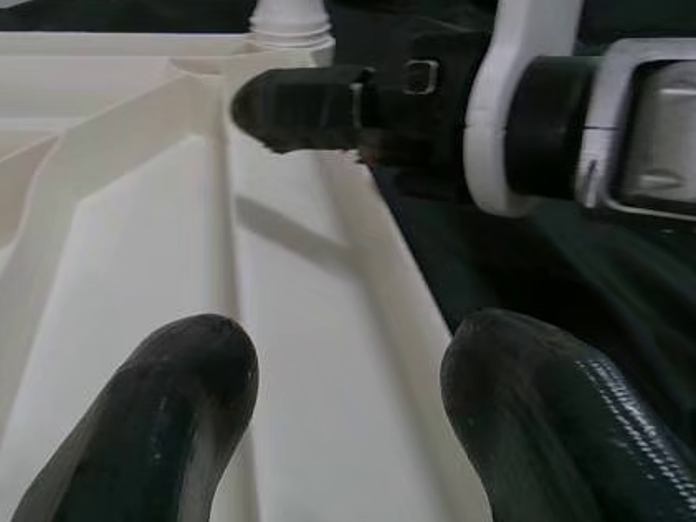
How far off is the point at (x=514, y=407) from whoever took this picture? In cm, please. About 7.6 cm.
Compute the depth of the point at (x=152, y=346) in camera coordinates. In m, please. About 0.084 m.
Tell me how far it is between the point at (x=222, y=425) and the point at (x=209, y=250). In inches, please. About 6.7 in.
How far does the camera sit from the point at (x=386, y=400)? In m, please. About 0.185 m.
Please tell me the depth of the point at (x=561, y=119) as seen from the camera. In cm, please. About 20.5 cm.
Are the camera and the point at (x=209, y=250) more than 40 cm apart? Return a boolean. False
